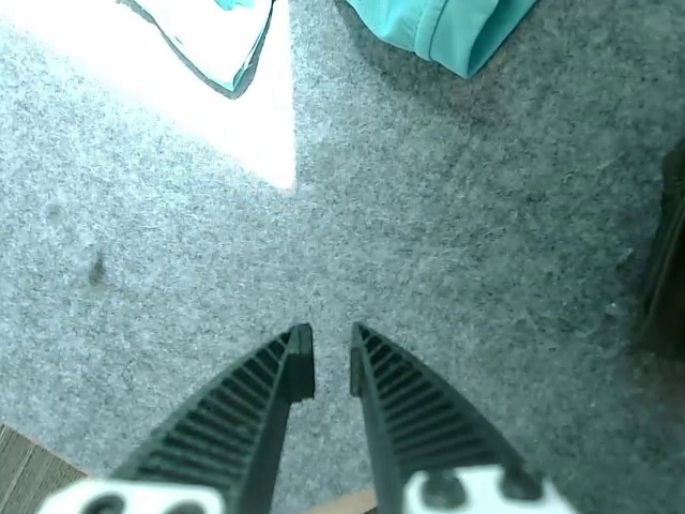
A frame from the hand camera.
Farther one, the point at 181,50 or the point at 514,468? The point at 181,50.
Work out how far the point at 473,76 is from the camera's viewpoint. Approx. 234mm.
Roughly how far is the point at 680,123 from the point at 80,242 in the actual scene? Approx. 304mm.
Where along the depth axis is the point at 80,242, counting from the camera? Approx. 258mm.
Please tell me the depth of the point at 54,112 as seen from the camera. Approx. 254mm.
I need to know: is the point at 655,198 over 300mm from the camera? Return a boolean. False
